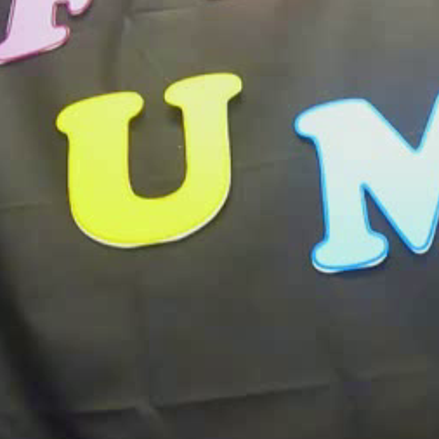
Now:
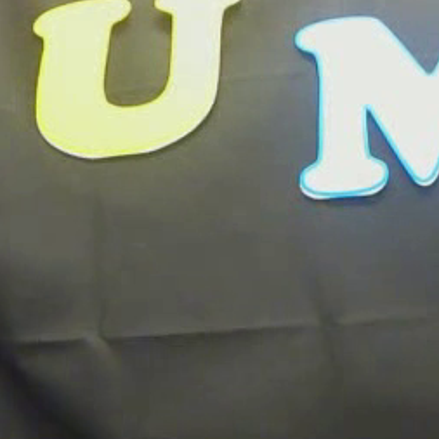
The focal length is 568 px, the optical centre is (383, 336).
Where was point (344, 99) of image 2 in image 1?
[343, 179]
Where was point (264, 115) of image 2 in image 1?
[274, 198]
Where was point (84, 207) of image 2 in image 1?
[124, 291]
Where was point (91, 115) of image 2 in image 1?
[121, 207]
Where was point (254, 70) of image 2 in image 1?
[260, 157]
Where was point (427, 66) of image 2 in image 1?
[413, 143]
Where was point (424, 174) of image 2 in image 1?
[419, 243]
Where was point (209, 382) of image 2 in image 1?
[251, 437]
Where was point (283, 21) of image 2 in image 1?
[281, 107]
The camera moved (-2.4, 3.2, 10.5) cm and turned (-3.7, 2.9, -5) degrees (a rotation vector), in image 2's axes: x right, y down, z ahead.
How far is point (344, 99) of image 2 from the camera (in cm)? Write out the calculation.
Same point in image 1: (343, 179)
Lens distortion: too large to triangulate
Estimated depth ≈ 68.2 cm
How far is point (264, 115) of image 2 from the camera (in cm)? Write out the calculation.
Same point in image 1: (274, 198)
Lens distortion: too large to triangulate
Estimated depth ≈ 68.6 cm
